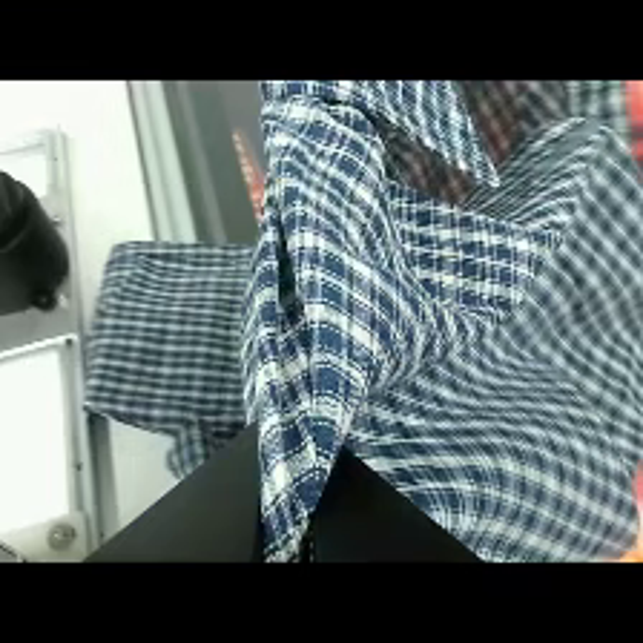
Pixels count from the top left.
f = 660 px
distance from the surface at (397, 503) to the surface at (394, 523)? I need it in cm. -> 0.7
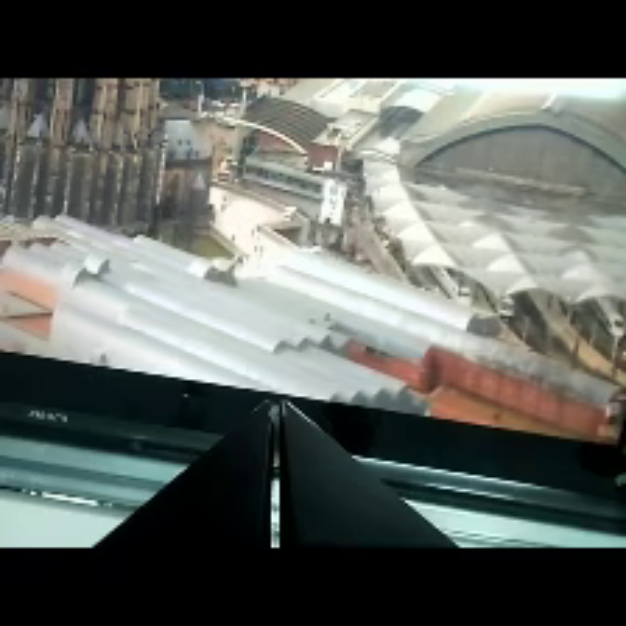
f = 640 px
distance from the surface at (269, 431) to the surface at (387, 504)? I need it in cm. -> 5.3
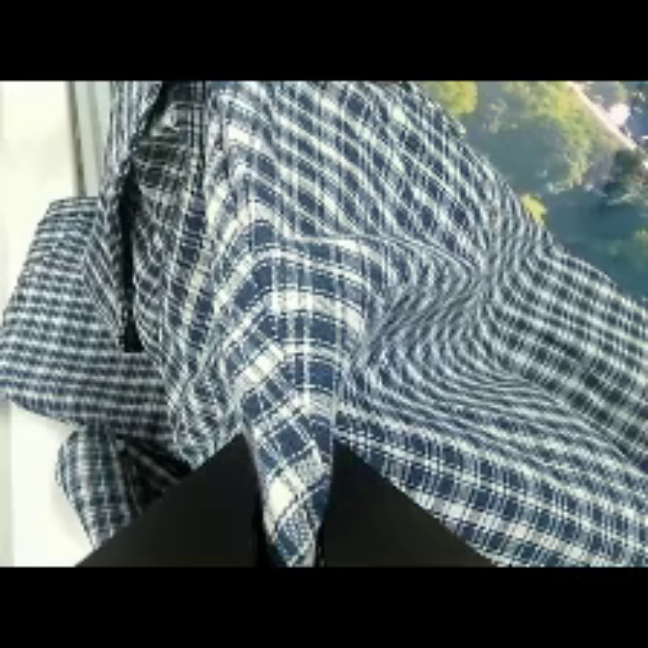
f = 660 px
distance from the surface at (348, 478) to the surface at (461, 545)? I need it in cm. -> 2.5
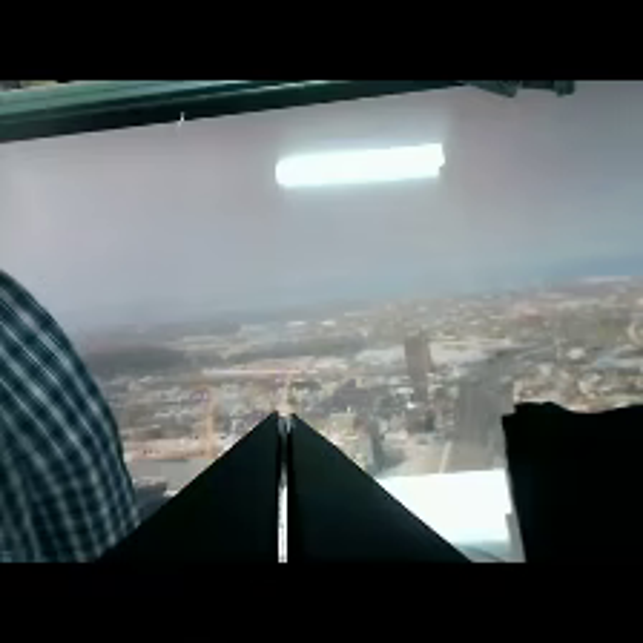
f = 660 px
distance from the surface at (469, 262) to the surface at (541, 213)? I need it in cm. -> 9.9
